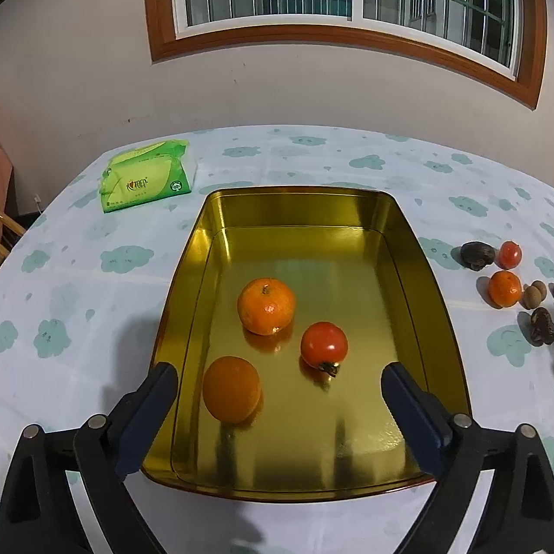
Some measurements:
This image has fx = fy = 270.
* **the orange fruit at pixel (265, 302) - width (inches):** 1.6
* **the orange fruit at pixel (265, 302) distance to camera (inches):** 7.0
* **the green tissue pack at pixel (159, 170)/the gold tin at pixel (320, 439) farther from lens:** green tissue pack
